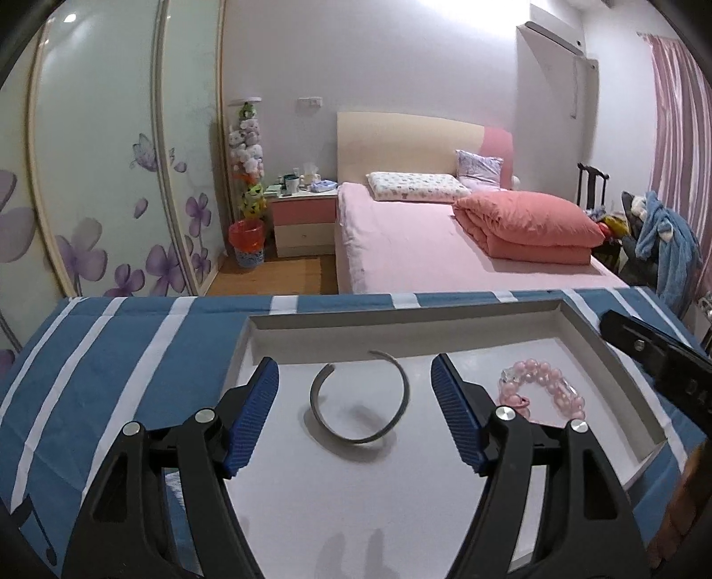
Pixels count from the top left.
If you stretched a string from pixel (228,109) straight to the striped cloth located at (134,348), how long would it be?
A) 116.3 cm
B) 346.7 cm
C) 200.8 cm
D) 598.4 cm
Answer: C
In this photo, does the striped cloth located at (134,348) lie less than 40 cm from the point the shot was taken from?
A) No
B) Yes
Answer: B
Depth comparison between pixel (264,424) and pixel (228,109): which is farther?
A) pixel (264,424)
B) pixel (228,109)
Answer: B
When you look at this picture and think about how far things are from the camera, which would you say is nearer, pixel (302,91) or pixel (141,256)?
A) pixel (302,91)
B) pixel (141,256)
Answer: B
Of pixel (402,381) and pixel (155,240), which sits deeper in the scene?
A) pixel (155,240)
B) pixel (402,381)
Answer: A
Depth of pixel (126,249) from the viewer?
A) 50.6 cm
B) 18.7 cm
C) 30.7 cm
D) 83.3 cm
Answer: D
